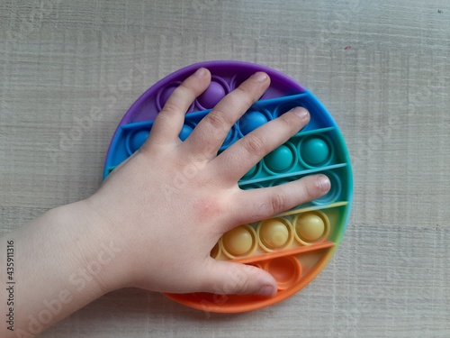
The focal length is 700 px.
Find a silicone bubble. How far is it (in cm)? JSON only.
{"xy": [238, 242], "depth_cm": 34.7}
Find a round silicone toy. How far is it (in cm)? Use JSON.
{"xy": [287, 162], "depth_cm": 34.9}
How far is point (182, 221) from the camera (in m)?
0.330
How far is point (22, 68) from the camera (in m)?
0.363
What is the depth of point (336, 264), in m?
0.361
